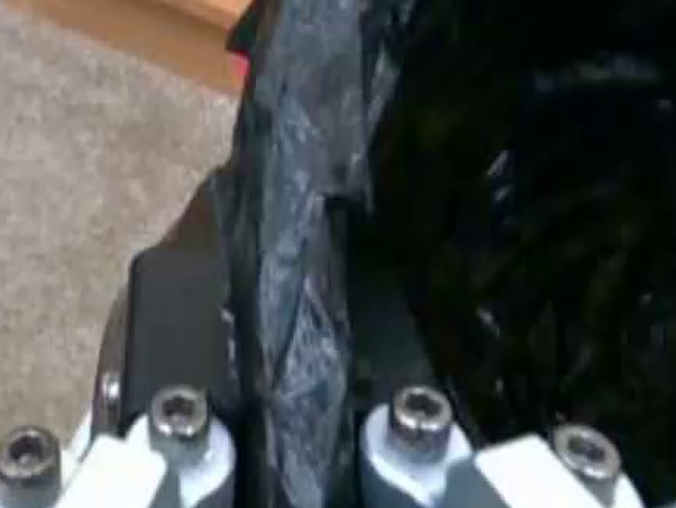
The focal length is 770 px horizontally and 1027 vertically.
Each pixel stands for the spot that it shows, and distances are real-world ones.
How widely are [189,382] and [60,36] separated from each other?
587mm

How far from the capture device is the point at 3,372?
1.447 ft

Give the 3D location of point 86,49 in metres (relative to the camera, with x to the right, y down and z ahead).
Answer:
(-0.212, -0.131, 0.622)

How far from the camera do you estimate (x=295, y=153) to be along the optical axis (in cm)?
10.6

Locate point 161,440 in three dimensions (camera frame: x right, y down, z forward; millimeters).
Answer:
(-21, 17, 91)

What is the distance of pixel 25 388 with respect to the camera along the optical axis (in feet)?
1.440

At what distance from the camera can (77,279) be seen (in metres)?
0.495

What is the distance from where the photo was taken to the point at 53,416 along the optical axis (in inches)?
17.14

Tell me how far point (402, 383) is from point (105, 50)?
581mm

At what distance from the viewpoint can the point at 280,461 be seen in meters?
0.096

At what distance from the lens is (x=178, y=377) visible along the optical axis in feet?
0.324

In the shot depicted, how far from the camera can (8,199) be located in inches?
20.26

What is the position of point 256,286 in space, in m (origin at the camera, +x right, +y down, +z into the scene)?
(-0.011, 0.003, 0.102)

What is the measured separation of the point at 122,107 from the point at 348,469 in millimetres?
536

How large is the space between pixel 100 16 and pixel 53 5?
45mm

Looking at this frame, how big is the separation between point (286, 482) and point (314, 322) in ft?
0.052

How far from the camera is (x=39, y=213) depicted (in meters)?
0.516
